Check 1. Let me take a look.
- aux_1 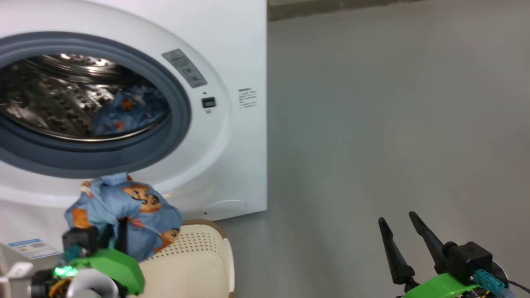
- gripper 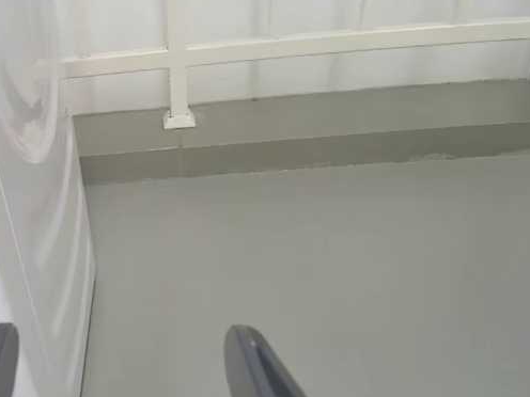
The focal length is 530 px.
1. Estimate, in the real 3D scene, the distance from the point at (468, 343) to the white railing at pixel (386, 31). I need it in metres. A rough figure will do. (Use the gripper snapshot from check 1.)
Estimated: 0.68 meters.
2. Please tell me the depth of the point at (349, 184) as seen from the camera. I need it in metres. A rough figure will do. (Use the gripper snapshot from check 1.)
That's 1.07 meters.
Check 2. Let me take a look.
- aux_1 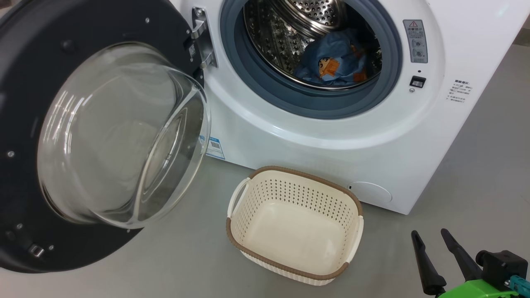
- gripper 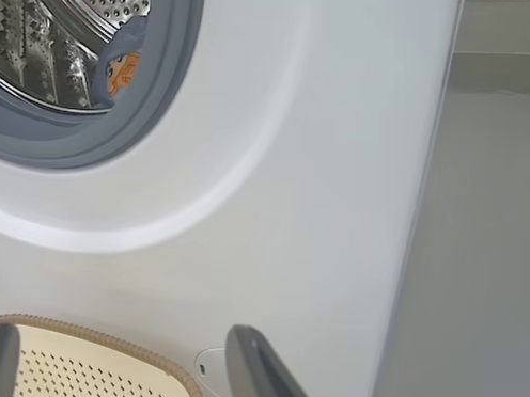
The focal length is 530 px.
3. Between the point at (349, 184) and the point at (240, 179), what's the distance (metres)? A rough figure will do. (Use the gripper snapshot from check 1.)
Looks like 0.20 meters.
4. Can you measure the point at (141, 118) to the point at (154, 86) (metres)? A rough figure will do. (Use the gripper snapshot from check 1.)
Approximately 0.07 meters.
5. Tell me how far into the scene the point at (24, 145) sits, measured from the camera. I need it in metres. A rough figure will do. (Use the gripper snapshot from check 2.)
About 0.41 meters from the camera.
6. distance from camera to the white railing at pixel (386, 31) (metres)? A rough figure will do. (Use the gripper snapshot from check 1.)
1.18 meters or so.
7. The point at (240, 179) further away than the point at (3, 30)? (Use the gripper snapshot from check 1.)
yes
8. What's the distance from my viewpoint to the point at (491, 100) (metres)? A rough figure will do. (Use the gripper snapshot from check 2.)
About 0.99 meters.
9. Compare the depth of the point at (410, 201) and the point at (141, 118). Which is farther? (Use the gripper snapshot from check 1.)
The point at (141, 118).
